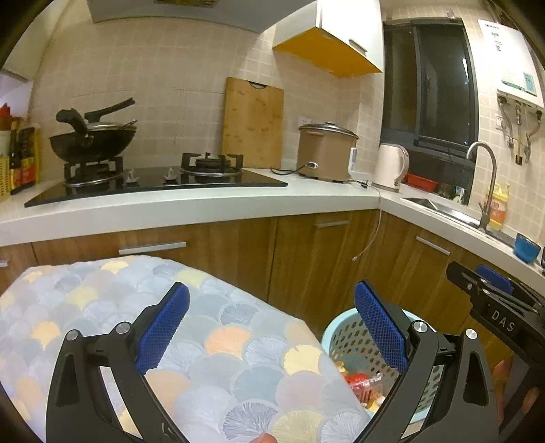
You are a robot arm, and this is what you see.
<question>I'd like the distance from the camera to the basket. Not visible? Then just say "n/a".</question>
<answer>Approx. 36.2 cm.</answer>
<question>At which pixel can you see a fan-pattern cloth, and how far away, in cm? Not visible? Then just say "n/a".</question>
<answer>211,327, 23.7 cm</answer>
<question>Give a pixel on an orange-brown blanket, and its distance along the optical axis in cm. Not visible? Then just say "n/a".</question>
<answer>n/a</answer>
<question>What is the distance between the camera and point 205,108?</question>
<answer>Approx. 81.0 cm.</answer>
